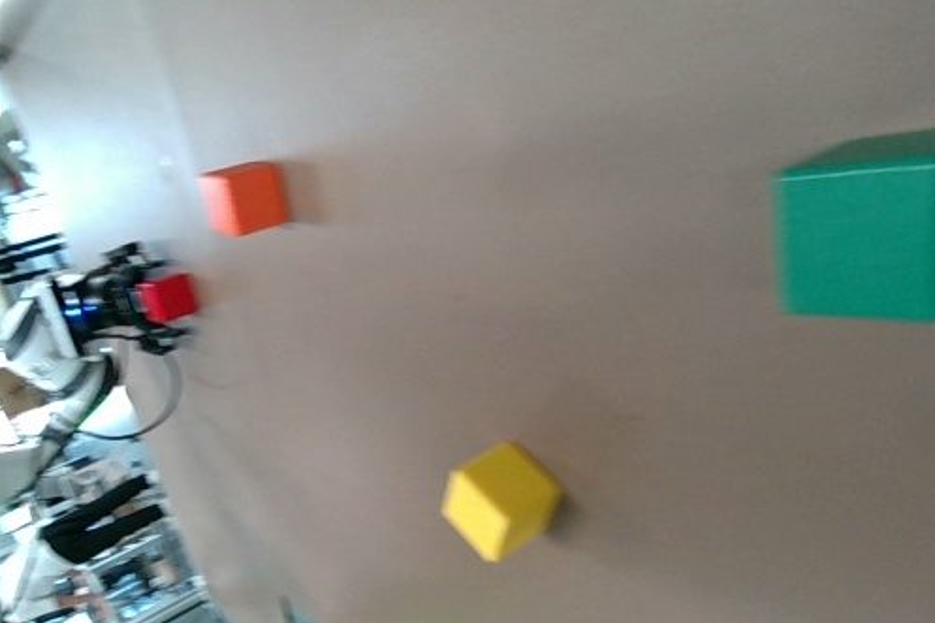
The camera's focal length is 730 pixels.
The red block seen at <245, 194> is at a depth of 59.0cm.
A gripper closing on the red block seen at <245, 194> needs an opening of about 6.6cm.
